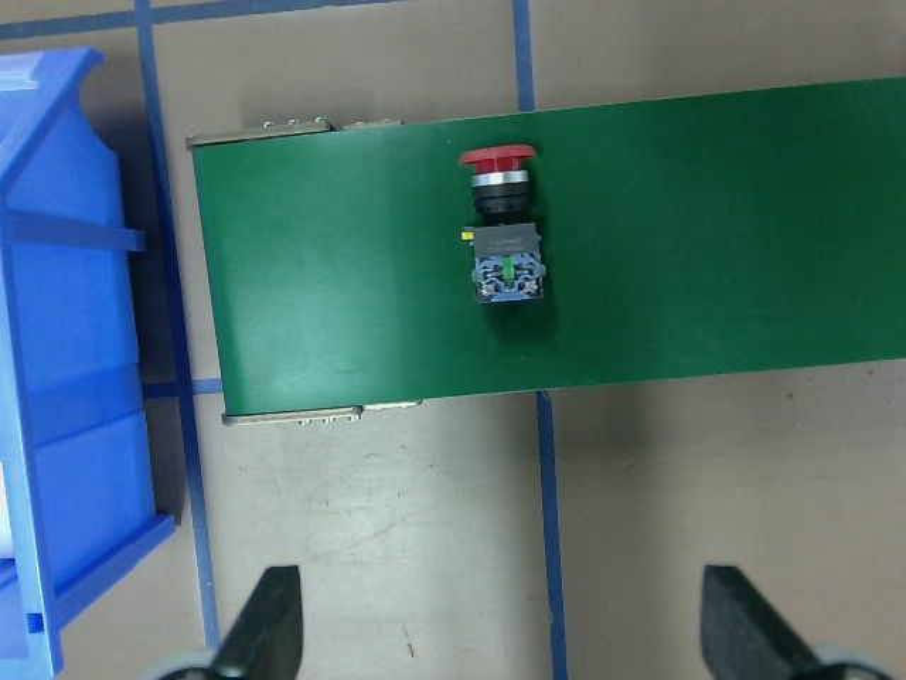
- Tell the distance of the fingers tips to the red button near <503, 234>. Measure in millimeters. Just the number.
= 213
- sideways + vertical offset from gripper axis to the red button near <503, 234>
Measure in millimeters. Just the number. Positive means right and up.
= [10, 93]
